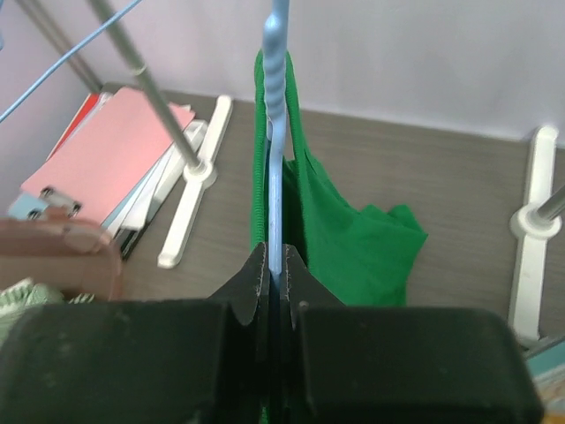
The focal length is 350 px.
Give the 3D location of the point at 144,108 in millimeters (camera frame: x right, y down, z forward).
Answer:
(-304, -225, 749)

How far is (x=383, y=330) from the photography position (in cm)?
3.3

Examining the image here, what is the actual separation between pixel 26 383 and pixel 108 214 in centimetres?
66.8

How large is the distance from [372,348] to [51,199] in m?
0.763

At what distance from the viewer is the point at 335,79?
0.623 metres

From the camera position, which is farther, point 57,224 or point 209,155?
point 209,155

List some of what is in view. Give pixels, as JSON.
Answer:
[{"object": "blue hanger", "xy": [275, 88]}]

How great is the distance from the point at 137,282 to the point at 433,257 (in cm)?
48.4

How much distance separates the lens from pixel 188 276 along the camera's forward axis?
0.573m

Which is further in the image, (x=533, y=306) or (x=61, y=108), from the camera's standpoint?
(x=61, y=108)

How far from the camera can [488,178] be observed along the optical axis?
582mm

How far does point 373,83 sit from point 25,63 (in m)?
0.682

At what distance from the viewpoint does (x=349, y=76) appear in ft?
2.004

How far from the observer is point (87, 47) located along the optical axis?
2.440 feet

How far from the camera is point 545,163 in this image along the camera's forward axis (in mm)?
558

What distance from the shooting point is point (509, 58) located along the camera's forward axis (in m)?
0.498

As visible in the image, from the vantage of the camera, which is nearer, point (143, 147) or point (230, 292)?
point (230, 292)

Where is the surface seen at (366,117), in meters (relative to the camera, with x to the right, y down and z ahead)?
(0.163, -0.184, 0.676)
